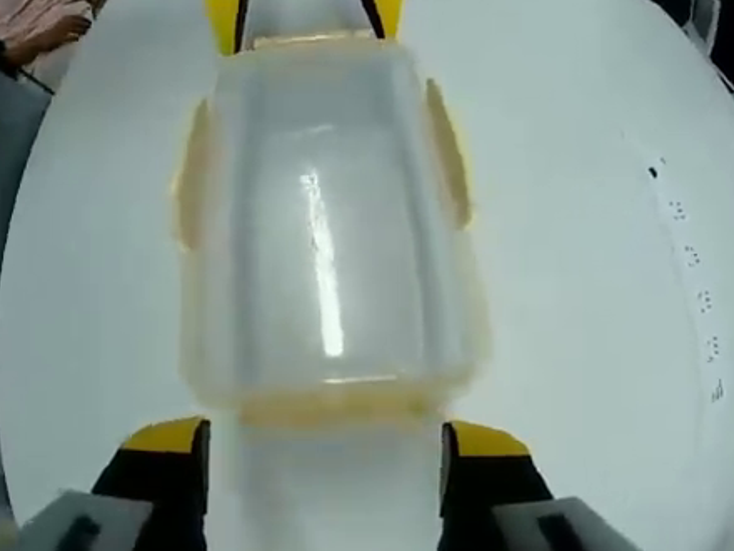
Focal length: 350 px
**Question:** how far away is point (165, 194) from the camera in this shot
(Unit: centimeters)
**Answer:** 20.2

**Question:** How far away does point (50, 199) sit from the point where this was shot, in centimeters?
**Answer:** 19.6

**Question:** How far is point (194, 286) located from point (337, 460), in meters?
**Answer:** 0.126

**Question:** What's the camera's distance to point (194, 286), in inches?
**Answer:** 7.3

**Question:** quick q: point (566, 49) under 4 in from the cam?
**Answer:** No

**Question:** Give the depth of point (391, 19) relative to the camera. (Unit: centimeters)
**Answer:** 15.8

